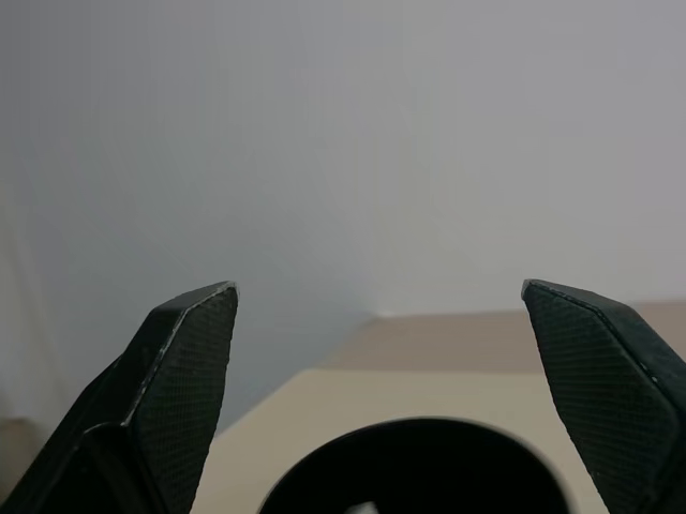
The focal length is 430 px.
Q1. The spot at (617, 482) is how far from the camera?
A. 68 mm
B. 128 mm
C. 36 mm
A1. A

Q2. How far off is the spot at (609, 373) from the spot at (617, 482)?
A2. 18 mm

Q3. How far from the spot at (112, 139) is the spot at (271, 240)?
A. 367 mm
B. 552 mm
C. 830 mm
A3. A

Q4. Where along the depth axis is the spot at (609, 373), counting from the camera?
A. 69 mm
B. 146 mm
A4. A

